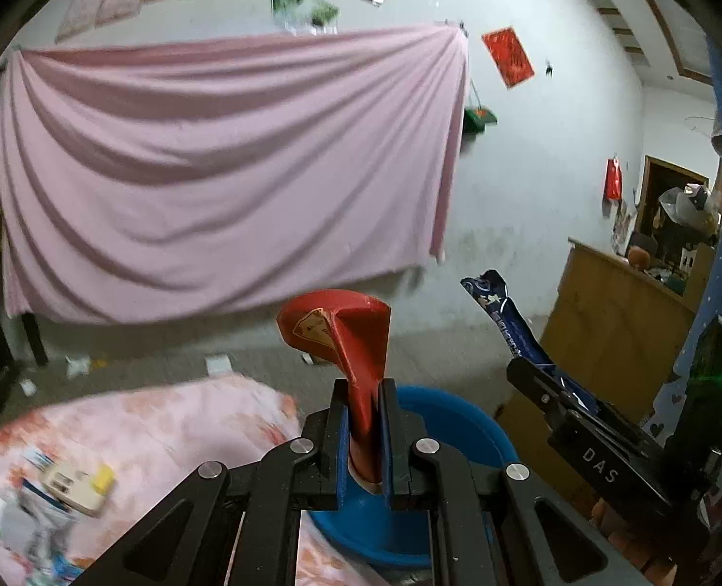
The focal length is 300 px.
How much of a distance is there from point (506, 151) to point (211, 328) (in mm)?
1553

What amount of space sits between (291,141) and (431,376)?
3.371 feet

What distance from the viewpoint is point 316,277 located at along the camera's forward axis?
1.048 metres

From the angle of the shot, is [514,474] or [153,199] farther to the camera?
[153,199]

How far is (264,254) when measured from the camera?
93.7 centimetres

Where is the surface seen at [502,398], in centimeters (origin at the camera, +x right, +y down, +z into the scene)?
(59.4, 43.3, 108.8)

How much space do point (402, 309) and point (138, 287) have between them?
110.6 cm

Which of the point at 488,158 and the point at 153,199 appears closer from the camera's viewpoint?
the point at 153,199

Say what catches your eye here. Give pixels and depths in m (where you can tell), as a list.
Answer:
- floor (177, 366): 0.950 m
- wooden cabinet (615, 325): 0.489 m
- pink floral cloth (164, 431): 0.221 m
- blue basin (460, 421): 0.377 m
- pink sheet (213, 179): 0.800 m
- red wrapper (353, 335)

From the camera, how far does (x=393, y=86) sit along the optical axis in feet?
2.923

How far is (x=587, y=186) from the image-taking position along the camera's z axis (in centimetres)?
159.7

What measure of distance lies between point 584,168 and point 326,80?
1836mm

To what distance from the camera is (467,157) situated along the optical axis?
116.6cm

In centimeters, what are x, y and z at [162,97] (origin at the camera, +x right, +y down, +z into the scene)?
(-59.4, -60.9, 60.0)

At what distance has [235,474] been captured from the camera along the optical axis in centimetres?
6.6

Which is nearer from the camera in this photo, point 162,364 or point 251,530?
point 251,530

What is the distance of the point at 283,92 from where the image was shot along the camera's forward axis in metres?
0.766

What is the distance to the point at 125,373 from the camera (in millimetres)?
831
